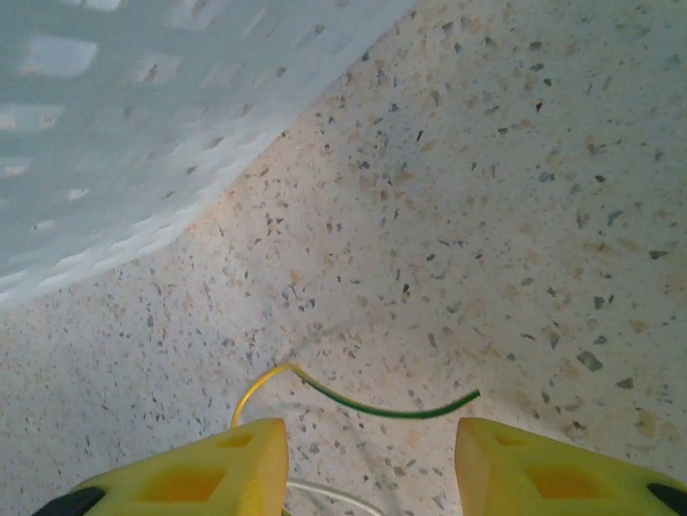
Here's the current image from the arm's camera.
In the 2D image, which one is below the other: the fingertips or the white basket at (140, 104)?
the fingertips
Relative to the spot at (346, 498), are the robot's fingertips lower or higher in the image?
higher
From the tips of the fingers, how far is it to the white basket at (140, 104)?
~7.5 cm
